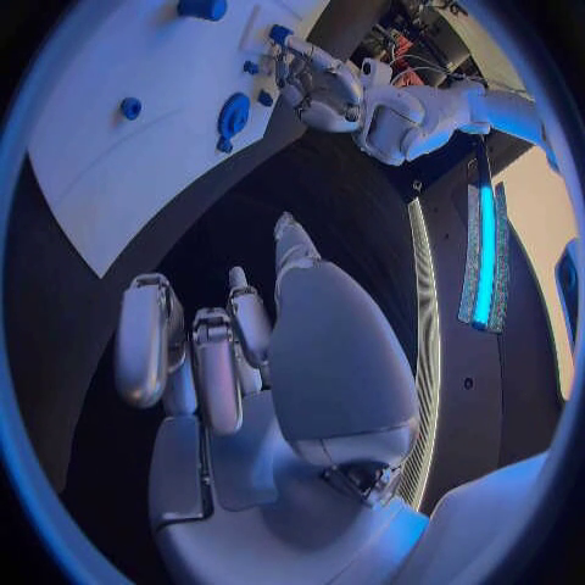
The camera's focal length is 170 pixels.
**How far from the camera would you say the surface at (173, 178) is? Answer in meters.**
~0.170 meters

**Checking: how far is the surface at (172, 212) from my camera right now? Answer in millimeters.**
~220 millimeters

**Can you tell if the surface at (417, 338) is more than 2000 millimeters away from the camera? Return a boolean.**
false

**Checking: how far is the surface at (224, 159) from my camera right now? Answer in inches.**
~10.4 inches

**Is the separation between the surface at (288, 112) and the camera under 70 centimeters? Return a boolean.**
true

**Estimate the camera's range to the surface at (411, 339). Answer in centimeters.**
~109.8 centimeters

